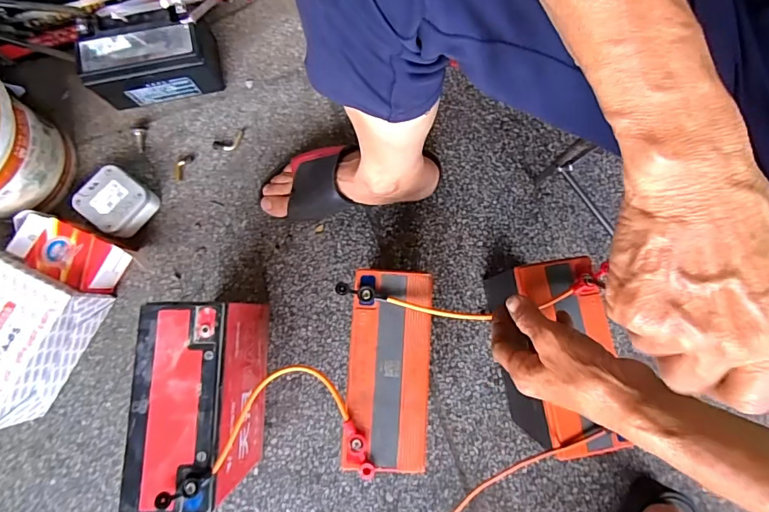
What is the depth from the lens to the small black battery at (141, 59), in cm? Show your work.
Edges: (77, 70), (218, 44)
Real span across the line of sight ≈ 18.8 cm
Span in pixels = √((218 − 77)² + (70 − 44)²) = 143 px
Focal length ≈ 460 px
Distance from the camera = focal length × real span ÷ span in pixels = 460 × 18.8 ÷ 143 = 60.5 cm
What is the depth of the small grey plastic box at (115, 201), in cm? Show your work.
Edges: (88, 179), (143, 226)
Real span across the line of sight ≈ 9.3 cm
Span in pixels = √((143 − 88)² + (226 − 179)²) = 72 px
Distance from the camera = focal length × real span ÷ span in pixels = 460 × 9.3 ÷ 72 = 59.4 cm
